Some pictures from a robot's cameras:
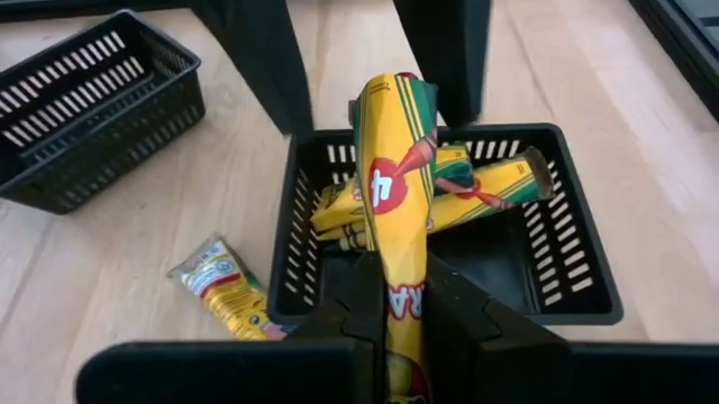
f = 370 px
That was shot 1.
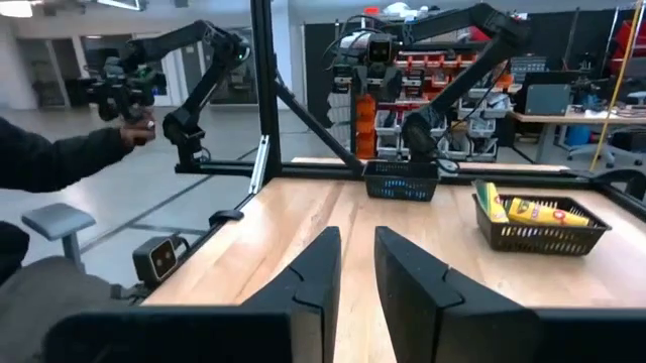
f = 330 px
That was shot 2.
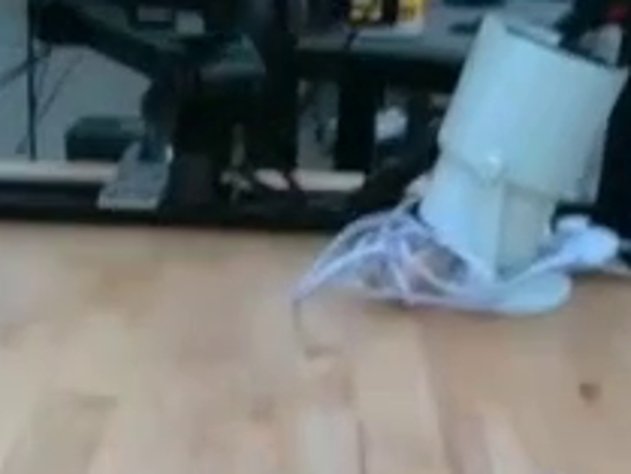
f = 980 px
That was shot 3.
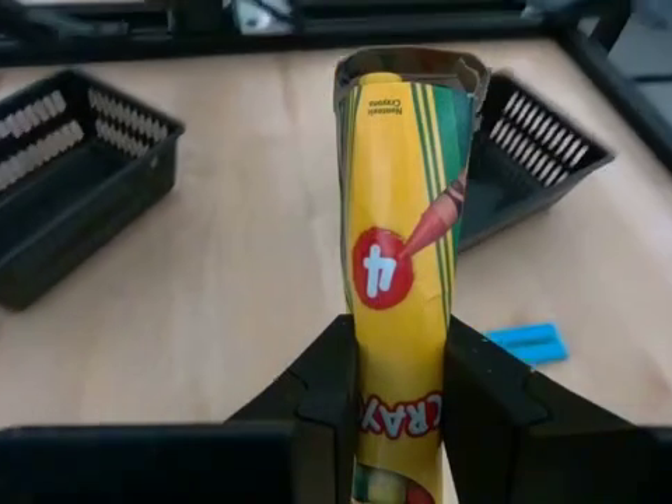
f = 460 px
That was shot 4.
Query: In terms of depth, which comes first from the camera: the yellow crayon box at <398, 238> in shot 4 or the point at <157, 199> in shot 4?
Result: yellow crayon box at <398, 238> in shot 4
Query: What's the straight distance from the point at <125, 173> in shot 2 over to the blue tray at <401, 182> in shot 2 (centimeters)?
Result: 367.1
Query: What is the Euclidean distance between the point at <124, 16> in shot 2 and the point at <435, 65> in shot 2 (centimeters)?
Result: 408.2
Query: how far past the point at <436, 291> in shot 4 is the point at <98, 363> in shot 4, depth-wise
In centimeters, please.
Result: 16.6
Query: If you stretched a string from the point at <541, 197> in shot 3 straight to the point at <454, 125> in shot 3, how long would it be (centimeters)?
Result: 7.9
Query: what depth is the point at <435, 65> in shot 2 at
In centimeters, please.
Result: 234.8
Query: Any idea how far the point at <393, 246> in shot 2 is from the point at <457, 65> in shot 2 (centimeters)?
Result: 261.2
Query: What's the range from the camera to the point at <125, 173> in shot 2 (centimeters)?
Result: 352.6
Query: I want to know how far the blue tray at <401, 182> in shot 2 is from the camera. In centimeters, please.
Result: 67.0
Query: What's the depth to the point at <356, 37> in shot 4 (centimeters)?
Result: 44.9
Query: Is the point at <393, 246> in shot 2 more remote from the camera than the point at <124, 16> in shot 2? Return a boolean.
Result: false
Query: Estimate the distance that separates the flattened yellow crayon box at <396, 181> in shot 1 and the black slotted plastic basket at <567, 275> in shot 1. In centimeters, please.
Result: 14.6
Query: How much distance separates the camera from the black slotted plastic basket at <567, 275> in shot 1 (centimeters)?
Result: 19.2
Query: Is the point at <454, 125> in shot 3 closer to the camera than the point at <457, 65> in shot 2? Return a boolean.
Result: true
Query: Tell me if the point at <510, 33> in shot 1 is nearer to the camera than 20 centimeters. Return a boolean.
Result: false
